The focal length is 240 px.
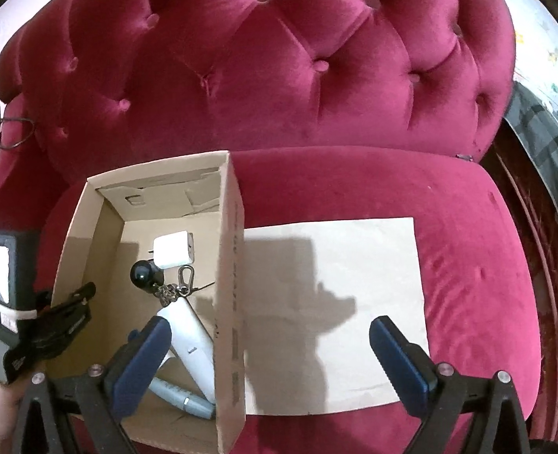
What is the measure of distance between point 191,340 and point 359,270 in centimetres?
22.6

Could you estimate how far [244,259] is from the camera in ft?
1.04

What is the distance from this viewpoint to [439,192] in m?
0.37

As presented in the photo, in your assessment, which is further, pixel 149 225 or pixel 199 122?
pixel 199 122

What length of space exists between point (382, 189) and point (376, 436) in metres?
0.36

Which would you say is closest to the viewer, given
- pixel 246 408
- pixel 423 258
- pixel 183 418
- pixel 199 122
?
pixel 183 418

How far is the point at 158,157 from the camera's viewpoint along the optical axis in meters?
0.44

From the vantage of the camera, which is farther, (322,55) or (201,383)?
(322,55)

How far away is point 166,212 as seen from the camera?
0.34 meters

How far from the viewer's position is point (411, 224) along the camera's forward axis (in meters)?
0.33

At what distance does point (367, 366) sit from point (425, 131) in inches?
17.16

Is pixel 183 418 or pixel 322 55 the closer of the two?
pixel 183 418

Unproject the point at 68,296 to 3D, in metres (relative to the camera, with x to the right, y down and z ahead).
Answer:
(-0.253, 0.076, 0.201)

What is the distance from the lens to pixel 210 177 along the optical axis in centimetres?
28.7

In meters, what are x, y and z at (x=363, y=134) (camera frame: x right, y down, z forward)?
(0.158, -0.177, 0.415)

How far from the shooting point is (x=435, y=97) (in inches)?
13.44

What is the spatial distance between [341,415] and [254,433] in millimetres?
107

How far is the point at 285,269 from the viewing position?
0.31 metres

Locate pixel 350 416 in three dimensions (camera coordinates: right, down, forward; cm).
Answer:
(8.8, 22.2, 21.5)

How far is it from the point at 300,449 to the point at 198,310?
0.22m

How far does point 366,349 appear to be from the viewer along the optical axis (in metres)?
0.25

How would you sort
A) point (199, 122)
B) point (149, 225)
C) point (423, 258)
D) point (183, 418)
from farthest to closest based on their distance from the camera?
1. point (199, 122)
2. point (149, 225)
3. point (423, 258)
4. point (183, 418)

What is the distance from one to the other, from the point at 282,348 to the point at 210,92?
392mm
